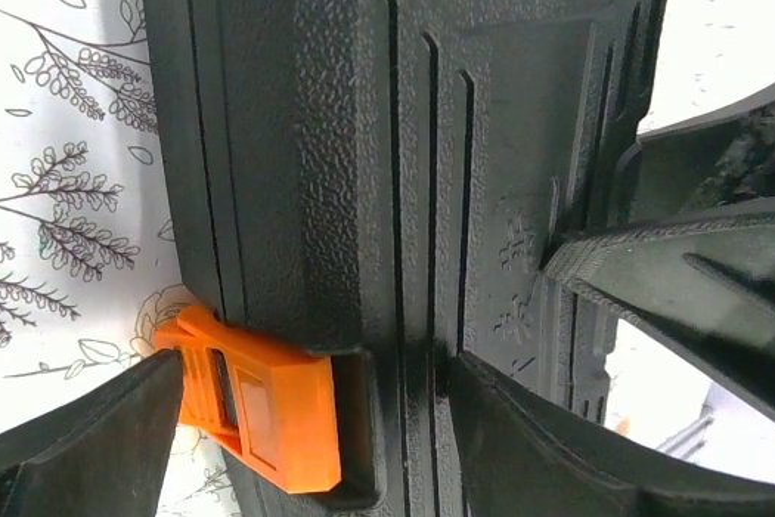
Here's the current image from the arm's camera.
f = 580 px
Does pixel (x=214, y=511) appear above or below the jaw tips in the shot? Below
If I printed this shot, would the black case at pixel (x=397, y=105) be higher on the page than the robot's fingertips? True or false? True
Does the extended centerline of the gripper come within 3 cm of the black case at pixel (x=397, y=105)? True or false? False
